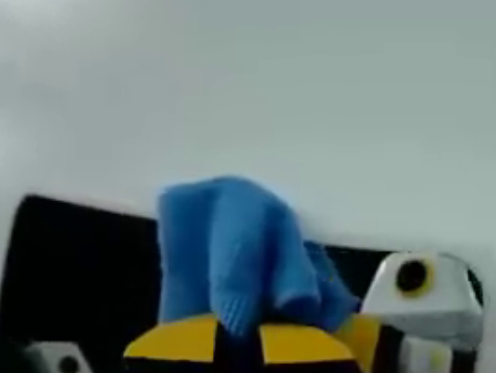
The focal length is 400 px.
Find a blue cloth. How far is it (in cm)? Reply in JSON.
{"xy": [238, 261], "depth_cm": 10.7}
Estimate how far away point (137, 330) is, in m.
0.147
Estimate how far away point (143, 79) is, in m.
0.199
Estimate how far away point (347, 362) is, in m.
0.078
